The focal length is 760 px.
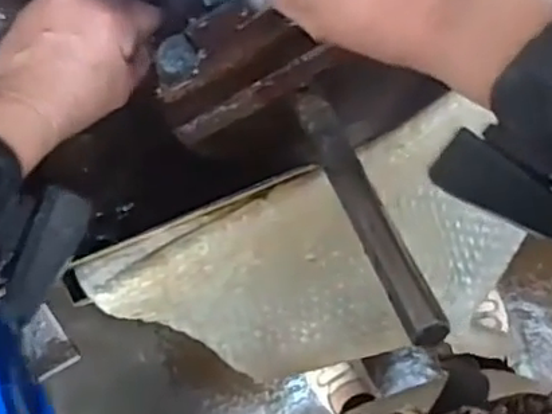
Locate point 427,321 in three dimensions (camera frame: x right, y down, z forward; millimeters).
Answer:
(68, 51, 338)

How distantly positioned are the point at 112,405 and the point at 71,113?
3.218 feet

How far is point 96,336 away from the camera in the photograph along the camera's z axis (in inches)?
50.41

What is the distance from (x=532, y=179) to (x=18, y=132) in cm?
25.7

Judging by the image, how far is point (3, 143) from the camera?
389 mm

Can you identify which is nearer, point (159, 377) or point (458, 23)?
point (458, 23)

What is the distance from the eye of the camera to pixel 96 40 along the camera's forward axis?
0.424 metres

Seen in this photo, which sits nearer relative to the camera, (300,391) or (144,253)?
(144,253)

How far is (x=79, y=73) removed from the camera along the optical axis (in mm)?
419

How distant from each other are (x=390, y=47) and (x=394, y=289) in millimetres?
115

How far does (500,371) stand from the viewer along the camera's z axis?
1.138 meters

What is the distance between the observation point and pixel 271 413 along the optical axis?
125.4cm

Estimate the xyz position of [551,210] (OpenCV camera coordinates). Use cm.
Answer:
(12.0, 0.1, 33.1)

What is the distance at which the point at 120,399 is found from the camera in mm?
1300

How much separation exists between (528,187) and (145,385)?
106.5 cm

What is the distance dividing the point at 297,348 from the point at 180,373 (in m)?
0.702

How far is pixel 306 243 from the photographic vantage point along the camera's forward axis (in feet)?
1.840

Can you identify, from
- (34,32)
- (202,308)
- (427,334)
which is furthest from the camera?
(202,308)

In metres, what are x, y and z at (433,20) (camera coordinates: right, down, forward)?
(0.072, -0.085, 0.347)

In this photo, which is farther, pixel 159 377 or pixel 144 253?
pixel 159 377

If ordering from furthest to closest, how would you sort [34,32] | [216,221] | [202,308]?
[202,308]
[216,221]
[34,32]

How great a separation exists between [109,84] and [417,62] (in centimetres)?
17.9

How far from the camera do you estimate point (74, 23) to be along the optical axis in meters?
0.421
